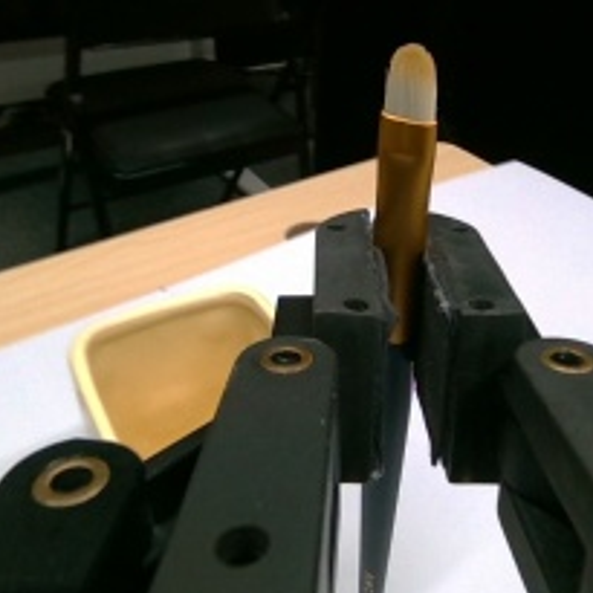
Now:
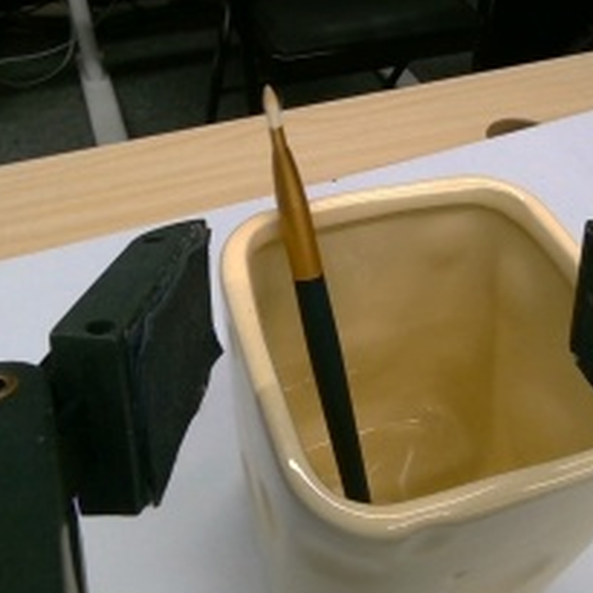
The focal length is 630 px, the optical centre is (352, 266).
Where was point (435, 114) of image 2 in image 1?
[246, 225]
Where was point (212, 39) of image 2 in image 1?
[56, 157]
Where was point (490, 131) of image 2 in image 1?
[287, 234]
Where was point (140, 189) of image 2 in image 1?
[3, 315]
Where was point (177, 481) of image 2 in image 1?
hidden
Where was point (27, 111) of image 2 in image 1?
out of view
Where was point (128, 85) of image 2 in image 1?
out of view
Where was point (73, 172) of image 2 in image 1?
out of view
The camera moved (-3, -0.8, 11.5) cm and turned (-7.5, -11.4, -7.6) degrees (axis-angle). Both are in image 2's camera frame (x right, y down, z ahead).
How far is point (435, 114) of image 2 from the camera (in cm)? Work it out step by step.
Match in image 1: (246, 225)
Lens distortion: small
Corrected for the turn = (246, 225) rotated by (7.5, 11.4, 7.6) degrees = (383, 137)
Parallax in x = 383 - 435 = -52 px
Pixels from centre = 383 - 352 = 31 px
Depth = (focal length × move right - pixels from centre × move ahead) / parallax = (630 × (-3) - 31 × 11.5) / (-52) = (-1890 - 356.5) / (-52) = -2246.5 / (-52) = 43.2 cm
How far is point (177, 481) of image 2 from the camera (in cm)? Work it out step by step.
Match in image 1: hidden, so can't triangulate
Depth ≈ 21.4 cm
